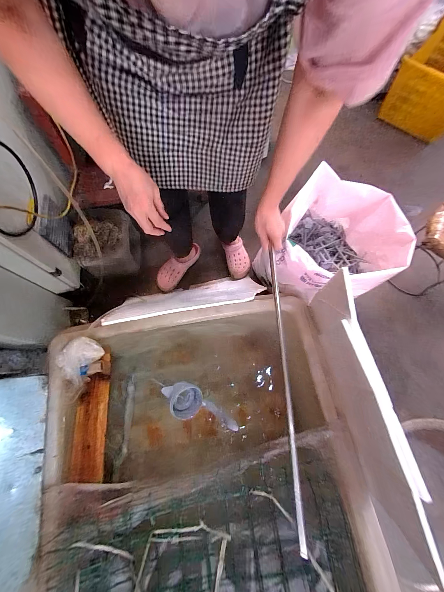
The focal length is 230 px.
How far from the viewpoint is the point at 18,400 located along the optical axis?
622mm

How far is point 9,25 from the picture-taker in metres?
0.28

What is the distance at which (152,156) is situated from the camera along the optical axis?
54.9 centimetres

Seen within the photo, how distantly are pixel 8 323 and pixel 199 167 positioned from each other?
26.71 inches

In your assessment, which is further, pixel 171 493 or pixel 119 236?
pixel 119 236

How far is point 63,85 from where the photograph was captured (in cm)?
32.5

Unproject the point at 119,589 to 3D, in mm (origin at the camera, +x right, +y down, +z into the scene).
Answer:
(-241, 687, 543)

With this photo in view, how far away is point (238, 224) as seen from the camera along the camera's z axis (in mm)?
875

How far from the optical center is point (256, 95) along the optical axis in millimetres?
450

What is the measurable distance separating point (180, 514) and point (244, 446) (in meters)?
0.22

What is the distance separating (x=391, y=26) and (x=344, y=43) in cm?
3.5

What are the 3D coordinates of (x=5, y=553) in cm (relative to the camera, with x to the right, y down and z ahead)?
(-48.5, 57.6, 51.9)

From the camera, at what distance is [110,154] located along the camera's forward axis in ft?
1.26

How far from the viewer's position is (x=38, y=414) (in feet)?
2.08

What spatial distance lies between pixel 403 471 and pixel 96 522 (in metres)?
0.67

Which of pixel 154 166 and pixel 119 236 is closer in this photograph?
pixel 154 166

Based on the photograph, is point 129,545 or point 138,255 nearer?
point 129,545

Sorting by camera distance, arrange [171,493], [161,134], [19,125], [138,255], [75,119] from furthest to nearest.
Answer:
1. [138,255]
2. [19,125]
3. [171,493]
4. [161,134]
5. [75,119]

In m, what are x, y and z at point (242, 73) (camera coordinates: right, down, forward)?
(0.038, -0.423, 0.441)

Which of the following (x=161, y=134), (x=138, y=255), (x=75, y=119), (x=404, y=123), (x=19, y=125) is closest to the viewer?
(x=75, y=119)

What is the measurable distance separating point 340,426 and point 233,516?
356mm

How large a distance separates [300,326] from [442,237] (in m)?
0.64

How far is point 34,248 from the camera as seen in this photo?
66.7cm
